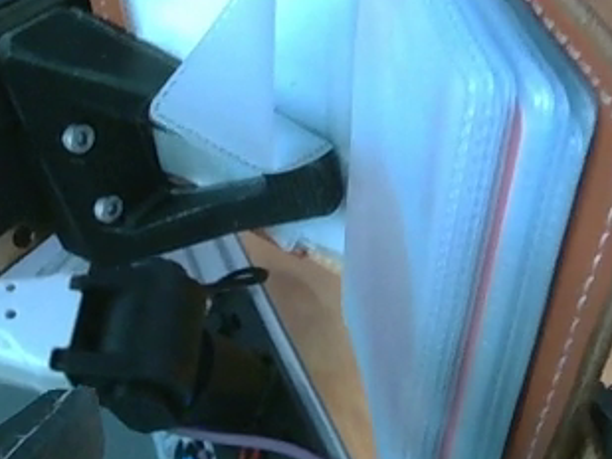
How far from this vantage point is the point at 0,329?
444 mm

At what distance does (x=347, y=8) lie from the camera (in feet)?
0.416

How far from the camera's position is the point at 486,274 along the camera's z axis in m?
0.081

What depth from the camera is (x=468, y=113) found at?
7.2 cm

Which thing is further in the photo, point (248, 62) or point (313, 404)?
point (313, 404)

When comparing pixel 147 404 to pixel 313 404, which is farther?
pixel 313 404

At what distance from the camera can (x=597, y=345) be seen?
0.077 m

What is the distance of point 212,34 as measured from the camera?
135mm

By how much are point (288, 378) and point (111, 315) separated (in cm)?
13.7

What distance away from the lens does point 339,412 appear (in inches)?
19.83

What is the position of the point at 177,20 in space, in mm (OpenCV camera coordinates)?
(-27, -43, 160)

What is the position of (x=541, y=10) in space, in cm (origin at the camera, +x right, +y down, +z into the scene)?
(2.3, -2.2, 7.5)

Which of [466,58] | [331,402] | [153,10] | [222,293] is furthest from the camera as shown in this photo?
[222,293]

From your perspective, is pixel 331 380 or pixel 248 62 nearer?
pixel 248 62

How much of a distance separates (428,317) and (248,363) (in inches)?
17.13

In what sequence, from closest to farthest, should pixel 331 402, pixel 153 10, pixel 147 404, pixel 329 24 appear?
pixel 329 24, pixel 153 10, pixel 147 404, pixel 331 402

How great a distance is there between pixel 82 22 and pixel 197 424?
0.361 metres

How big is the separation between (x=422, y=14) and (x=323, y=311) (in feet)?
1.545

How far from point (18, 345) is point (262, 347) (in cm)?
17.2

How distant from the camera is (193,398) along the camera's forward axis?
473 mm

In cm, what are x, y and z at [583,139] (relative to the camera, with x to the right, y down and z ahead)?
(2.4, -0.8, 6.6)

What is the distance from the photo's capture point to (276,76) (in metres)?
0.145
